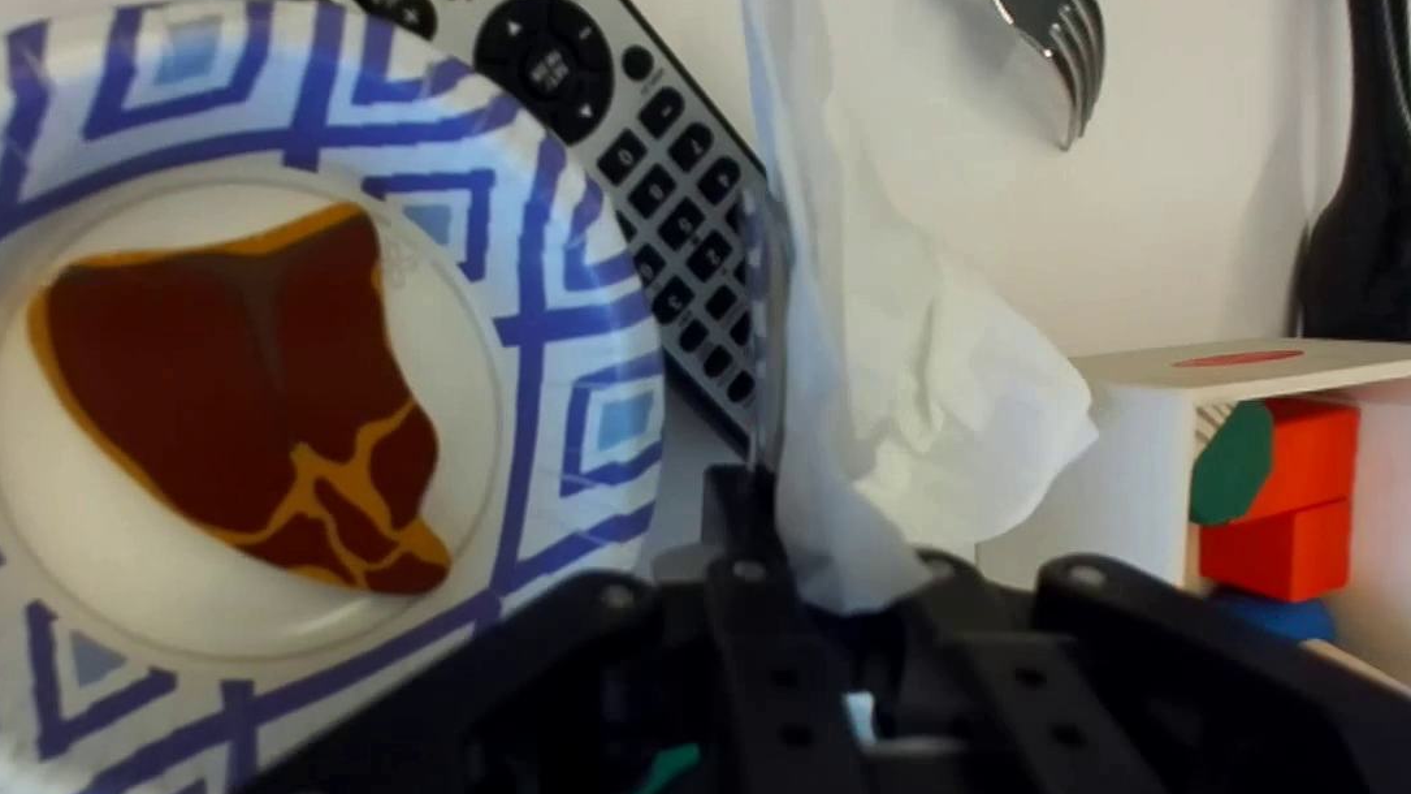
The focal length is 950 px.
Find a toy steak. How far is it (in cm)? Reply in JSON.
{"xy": [239, 383], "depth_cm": 19.3}
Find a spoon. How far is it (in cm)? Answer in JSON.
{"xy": [769, 342], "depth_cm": 15.4}
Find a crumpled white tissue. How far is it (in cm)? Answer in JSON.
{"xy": [917, 409], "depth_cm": 15.3}
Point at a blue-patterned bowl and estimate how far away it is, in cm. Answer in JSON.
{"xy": [579, 445], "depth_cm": 20.8}
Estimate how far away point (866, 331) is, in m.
0.146
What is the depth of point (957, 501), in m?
0.156
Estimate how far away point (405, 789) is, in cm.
8.5
